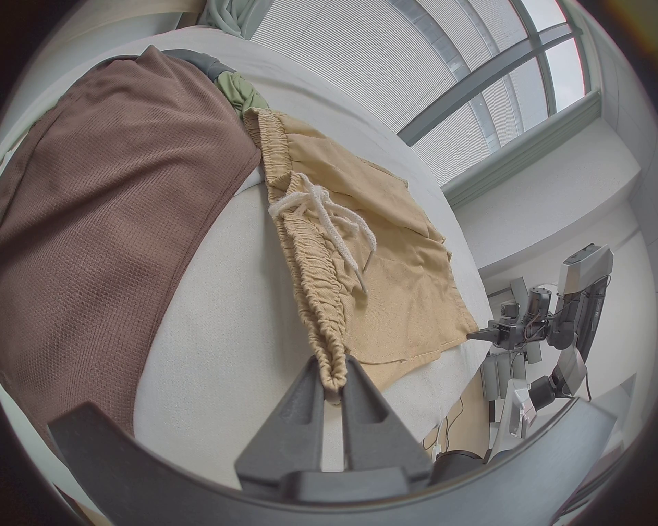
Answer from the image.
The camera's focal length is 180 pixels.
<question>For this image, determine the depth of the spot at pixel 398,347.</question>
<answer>0.198 m</answer>
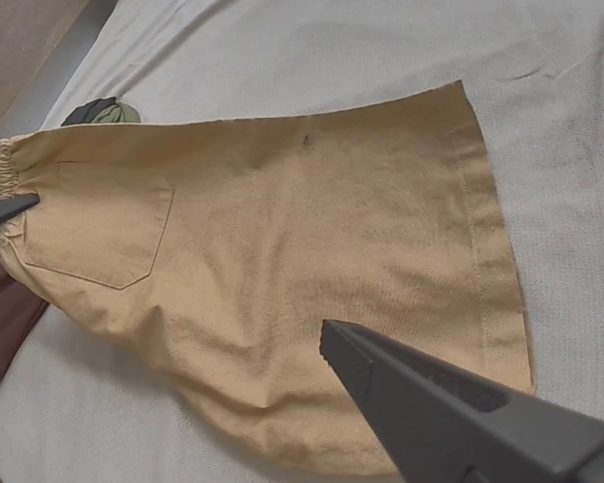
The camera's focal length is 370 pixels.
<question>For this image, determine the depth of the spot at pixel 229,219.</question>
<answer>0.320 m</answer>
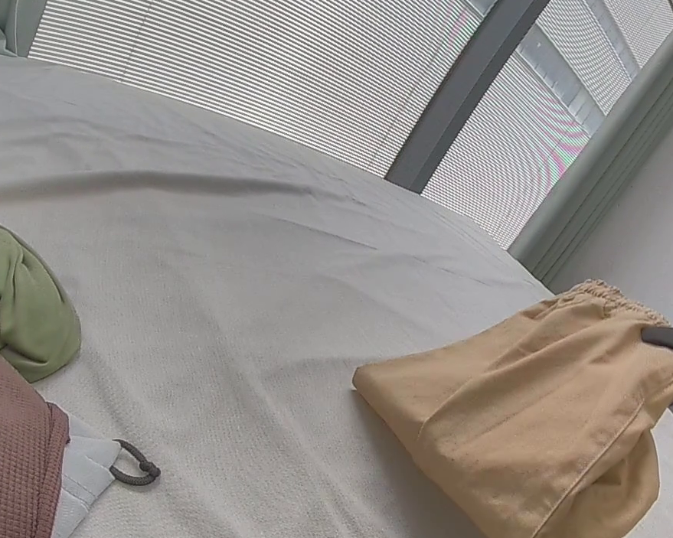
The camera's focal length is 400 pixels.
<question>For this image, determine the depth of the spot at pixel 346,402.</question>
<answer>0.322 m</answer>
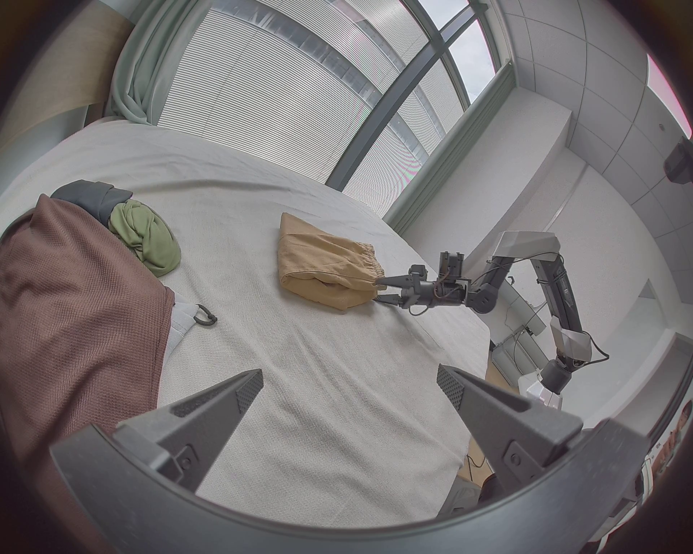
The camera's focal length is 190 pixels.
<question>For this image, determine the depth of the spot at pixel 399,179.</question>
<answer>1.698 m</answer>
